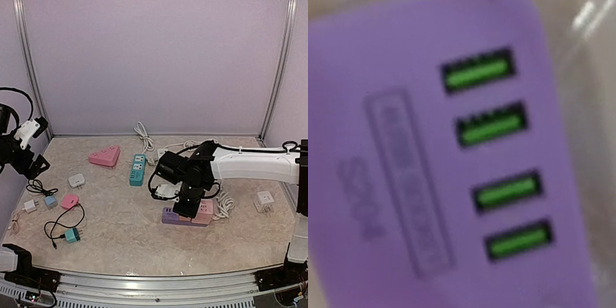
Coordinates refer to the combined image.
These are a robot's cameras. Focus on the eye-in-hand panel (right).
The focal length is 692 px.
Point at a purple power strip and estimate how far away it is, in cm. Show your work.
Pixel: (395, 170)
Endpoints: (319, 274), (579, 209)
Size in pixels = sqrt((579 - 319)^2 + (274 - 209)^2) = 268 px
Real size: about 4.8 cm
Depth = focal length * real size / size in pixels = 692 * 4.8 / 268 = 12.4 cm
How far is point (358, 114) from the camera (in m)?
0.110
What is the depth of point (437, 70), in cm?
11.0
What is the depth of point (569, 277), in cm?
12.7
